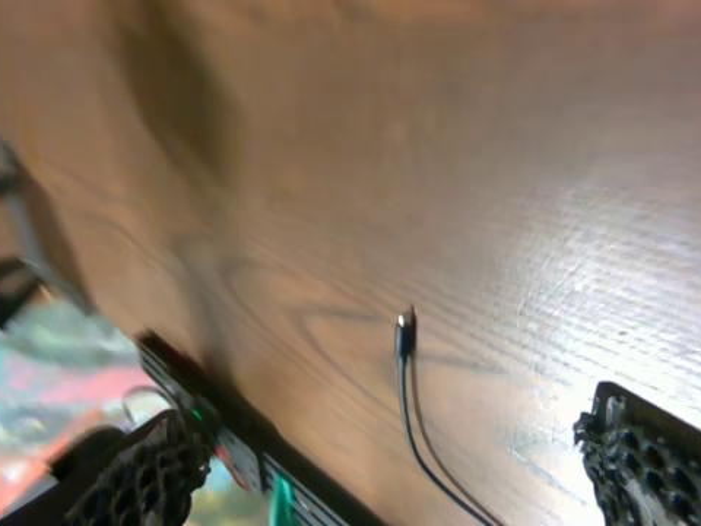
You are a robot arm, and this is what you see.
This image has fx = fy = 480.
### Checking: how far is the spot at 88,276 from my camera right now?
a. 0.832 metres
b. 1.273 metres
a

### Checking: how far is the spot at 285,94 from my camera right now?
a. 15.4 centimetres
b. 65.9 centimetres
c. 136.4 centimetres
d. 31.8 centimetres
d

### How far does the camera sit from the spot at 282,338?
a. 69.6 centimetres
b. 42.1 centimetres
b

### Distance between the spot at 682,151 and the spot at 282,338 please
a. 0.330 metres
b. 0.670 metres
a

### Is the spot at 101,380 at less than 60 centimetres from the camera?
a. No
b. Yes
a

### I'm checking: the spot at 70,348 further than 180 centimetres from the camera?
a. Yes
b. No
b

